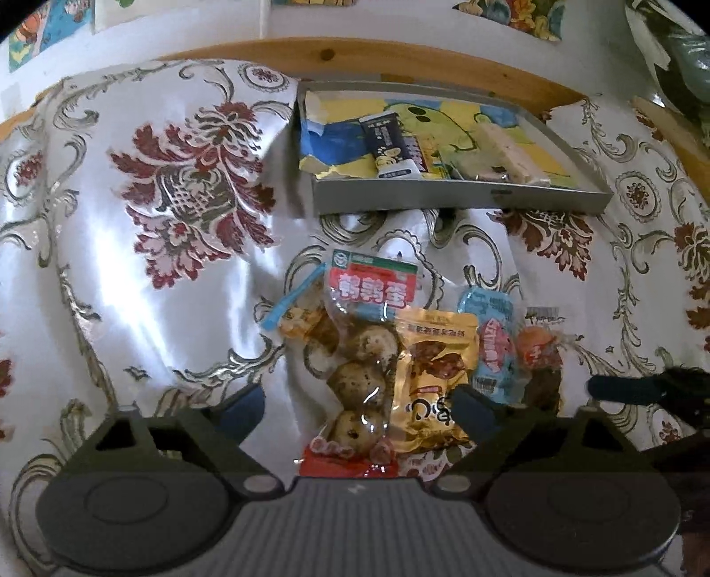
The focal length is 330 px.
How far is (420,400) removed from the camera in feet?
0.64

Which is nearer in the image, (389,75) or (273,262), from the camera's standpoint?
(273,262)

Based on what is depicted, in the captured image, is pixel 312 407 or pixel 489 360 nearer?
pixel 312 407

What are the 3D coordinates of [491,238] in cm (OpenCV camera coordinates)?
(11.8, -6.2, 27.0)

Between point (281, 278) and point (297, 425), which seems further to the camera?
point (281, 278)

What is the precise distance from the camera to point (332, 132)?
0.34 metres

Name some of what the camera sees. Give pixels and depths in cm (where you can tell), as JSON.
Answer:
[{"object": "clear quail-egg bag", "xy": [362, 355]}, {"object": "grey tray", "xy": [461, 197], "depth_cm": 27.1}, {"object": "gold packet", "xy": [432, 377], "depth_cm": 20.4}, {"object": "wooden rail", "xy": [399, 58], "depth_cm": 37.4}, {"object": "light blue packet", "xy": [490, 346], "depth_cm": 22.4}, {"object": "orange packet", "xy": [537, 349], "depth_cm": 21.4}]

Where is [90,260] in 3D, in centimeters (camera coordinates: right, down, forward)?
(-16.1, -2.9, 14.7)

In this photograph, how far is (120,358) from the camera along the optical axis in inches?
5.22

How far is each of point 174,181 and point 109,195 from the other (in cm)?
5.6

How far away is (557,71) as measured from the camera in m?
0.43

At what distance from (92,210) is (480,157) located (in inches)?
13.54

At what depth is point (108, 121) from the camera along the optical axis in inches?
7.43

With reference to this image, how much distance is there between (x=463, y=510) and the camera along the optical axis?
0.05m

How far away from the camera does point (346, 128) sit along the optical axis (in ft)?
1.14

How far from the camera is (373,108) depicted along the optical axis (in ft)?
1.27

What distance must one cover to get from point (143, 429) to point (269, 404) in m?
0.11

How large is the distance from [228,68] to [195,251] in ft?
0.77
